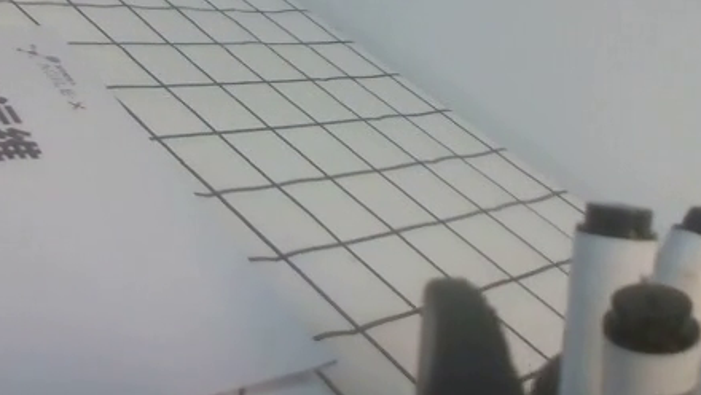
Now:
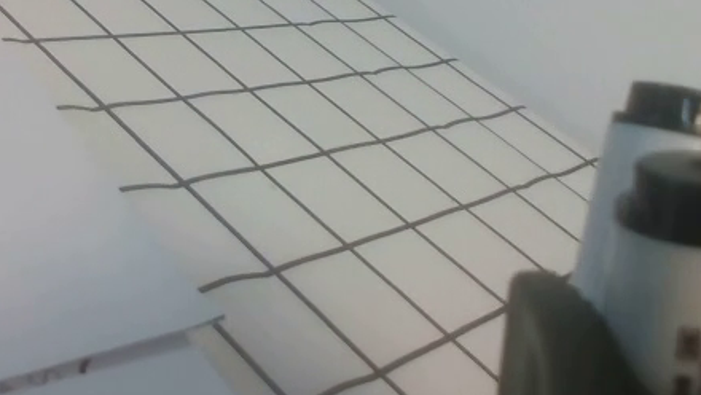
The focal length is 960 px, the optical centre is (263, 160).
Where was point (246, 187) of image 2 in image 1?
[332, 260]
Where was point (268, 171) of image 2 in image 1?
[349, 247]
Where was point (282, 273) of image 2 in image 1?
[366, 331]
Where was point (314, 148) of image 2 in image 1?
[386, 228]
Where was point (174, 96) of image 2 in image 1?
[270, 183]
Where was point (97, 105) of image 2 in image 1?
[210, 192]
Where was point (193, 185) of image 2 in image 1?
[291, 258]
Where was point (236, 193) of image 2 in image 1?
[325, 265]
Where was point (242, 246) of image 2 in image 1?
[333, 308]
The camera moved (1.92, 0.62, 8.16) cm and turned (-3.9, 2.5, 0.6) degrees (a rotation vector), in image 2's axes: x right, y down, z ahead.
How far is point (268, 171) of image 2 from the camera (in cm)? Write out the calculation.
In image 1: (349, 247)
Lens distortion: small
With the camera's turn undone = (349, 247) rotated by (3.9, -2.5, -0.6) degrees = (307, 181)
Disparity in x = 307 − 268 = 39 px
Pixels from centre = 307 − 263 = 44 px
Depth = (focal length × move right − pixels from centre × move ahead) ÷ disparity = (960 × 1.92 − 44 × 8.16) ÷ 39 = (1843.2 − 359.04) ÷ 39 = 1484.16 ÷ 39 = 38.1 cm
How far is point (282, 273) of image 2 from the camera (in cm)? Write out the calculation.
In image 1: (366, 331)
Lens distortion: small
With the camera's turn undone = (366, 331) rotated by (3.9, -2.5, -0.6) degrees = (324, 263)
Disparity in x = 324 − 282 = 42 px
Pixels from centre = 324 − 263 = 61 px
Depth = (focal length × move right − pixels from centre × move ahead) ÷ disparity = (960 × 1.92 − 61 × 8.16) ÷ 42 = (1843.2 − 497.76) ÷ 42 = 1345.44 ÷ 42 = 32.0 cm
